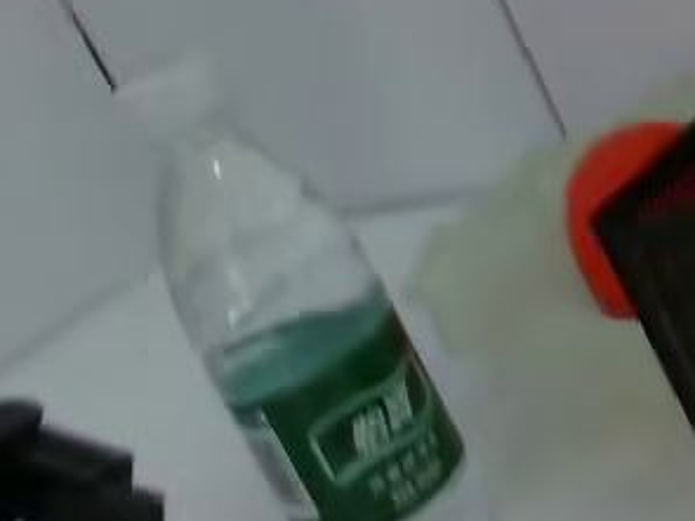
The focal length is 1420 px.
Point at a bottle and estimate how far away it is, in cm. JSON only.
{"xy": [286, 310], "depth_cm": 41.9}
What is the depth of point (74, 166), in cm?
99.2
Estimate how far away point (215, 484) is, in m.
0.601
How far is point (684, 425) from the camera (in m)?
0.466
